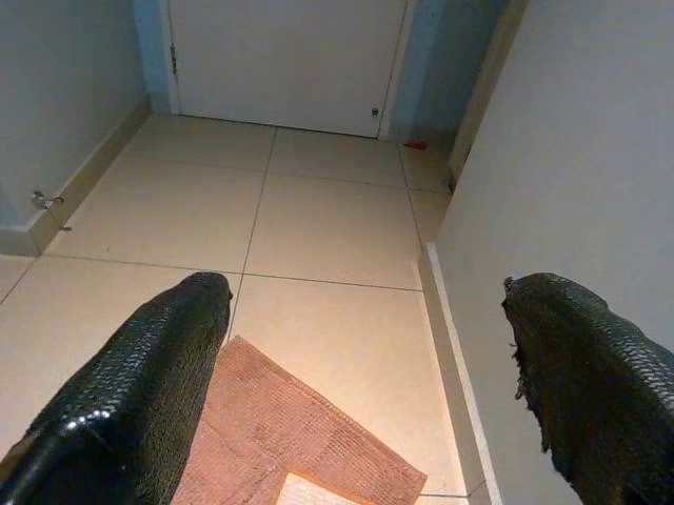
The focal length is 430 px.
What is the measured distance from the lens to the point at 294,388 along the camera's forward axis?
0.897 m

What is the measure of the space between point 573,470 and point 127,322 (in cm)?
8.5

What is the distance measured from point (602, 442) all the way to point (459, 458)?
884mm

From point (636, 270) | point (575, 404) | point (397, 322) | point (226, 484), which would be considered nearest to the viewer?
point (575, 404)

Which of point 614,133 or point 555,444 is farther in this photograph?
point 614,133

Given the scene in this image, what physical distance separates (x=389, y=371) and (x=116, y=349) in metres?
0.934

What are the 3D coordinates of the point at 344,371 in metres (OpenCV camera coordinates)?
(0.016, 0.272, 0.936)

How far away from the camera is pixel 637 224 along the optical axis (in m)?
0.494

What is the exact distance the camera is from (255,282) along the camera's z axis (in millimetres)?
1080

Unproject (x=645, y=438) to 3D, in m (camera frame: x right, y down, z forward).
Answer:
(0.044, 0.027, 0.061)

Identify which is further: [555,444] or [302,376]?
[302,376]

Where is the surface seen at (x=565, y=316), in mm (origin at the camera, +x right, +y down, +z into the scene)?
(41, 12, 76)

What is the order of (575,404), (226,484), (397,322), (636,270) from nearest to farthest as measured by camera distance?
(575,404)
(636,270)
(226,484)
(397,322)

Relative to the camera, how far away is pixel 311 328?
3.293 feet

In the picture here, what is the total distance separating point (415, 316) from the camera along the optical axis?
1066 millimetres

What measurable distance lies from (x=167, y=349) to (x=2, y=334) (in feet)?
3.567

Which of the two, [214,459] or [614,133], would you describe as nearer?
[614,133]

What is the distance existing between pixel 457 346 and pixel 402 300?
0.628ft

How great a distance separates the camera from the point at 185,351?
7.1cm

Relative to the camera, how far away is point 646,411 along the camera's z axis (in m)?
0.061

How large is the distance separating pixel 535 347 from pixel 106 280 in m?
1.119

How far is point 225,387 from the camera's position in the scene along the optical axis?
0.881 metres

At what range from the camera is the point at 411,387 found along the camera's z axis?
0.927 meters
